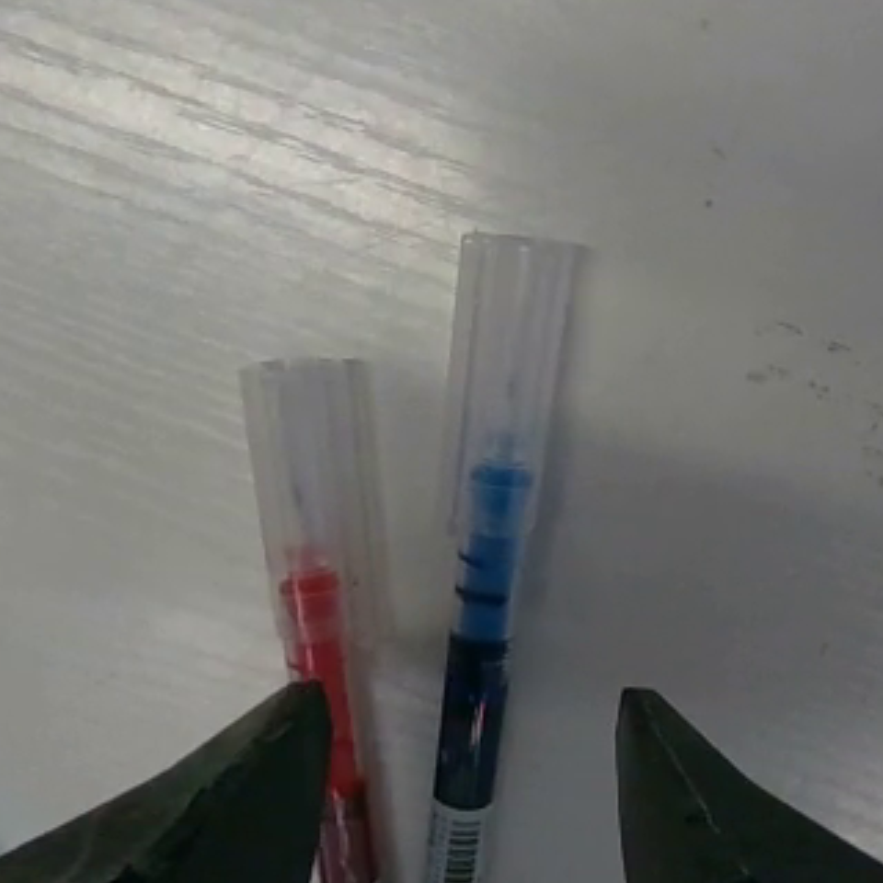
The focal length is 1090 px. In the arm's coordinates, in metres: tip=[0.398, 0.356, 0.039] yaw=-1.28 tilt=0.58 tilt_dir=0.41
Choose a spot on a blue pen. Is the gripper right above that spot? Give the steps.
Blue pen: pixel (514, 299)
Going straight down, the gripper lands at: (475, 685)
Gap right in the picture ≈ 0.006 m
Gap up in the picture ≈ 0.054 m
Picture right, in the arm's axes = (cos(yaw), sin(yaw)) = (cos(-1.28), sin(-1.28)) = (0.287, -0.958)
Picture up, in the arm's axes = (-sin(yaw), cos(yaw)) = (0.958, 0.287)
Move = gap right × picture right + gap up × picture up = 0.006 × (0.287, -0.958) + 0.054 × (0.958, 0.287) = (0.053, 0.010) m
New position = tip + move = (0.398, 0.356) + (0.053, 0.010) = (0.451, 0.366) m
Distance to move = √(0.053² + 0.010²) = 0.054 m
Lined up (within 0.02 m)? 0.054 ≥ 0.02, so no
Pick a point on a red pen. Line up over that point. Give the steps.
Red pen: pixel (304, 431)
Going straight down, the gripper lands at: (475, 685)
Gap right in the picture ≈ -0.024 m
Gap up in the picture ≈ 0.035 m
Picture right, in the arm's axes = (cos(yaw), sin(yaw)) = (cos(-1.28), sin(-1.28)) = (0.287, -0.958)
Picture up, in the arm's axes = (-sin(yaw), cos(yaw)) = (0.958, 0.287)
Move = gap right × picture right + gap up × picture up = -0.024 × (0.287, -0.958) + 0.035 × (0.958, 0.287) = (0.027, 0.033) m
New position = tip + move = (0.398, 0.356) + (0.027, 0.033) = (0.425, 0.389) m
Distance to move = √(0.027² + 0.033²) = 0.043 m
Already lined up (within 0.02 m)? 0.043 ≥ 0.02, so no
